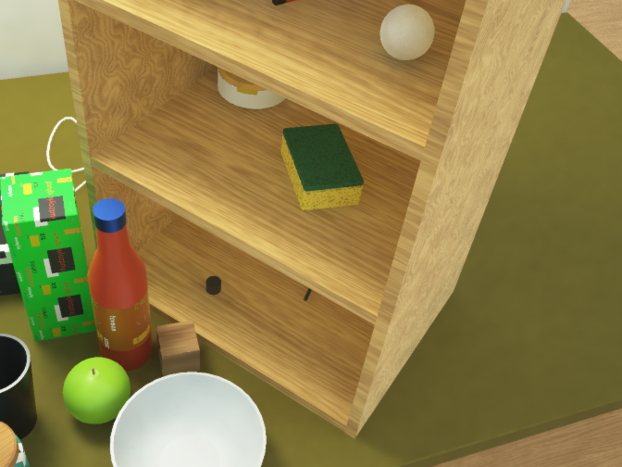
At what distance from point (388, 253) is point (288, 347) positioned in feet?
0.702

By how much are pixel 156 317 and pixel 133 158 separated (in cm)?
21.7

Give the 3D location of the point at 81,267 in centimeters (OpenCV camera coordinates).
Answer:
(-24.7, 3.6, 78.8)

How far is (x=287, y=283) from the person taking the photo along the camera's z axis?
0.939 m

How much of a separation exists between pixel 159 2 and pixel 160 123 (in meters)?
0.215

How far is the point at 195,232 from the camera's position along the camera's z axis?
3.228ft

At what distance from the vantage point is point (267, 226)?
731mm

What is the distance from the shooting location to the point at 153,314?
0.899m

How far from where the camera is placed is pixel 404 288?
0.647m

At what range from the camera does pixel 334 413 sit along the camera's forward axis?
2.683 feet

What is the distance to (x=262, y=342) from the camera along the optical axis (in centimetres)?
87.3

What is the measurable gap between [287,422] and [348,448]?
72mm

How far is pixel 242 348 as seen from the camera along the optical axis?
2.832ft

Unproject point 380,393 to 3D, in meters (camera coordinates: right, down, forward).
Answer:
(0.078, 0.178, 0.826)

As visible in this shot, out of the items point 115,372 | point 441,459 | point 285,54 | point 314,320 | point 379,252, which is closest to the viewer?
point 285,54

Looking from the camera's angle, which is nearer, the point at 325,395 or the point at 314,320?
the point at 325,395

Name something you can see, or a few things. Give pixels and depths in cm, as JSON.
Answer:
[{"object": "sponge", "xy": [321, 167], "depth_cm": 75.0}, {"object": "bottle", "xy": [118, 290], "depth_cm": 73.9}, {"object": "ball", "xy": [407, 31], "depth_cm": 57.0}]

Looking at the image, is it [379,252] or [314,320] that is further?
[314,320]
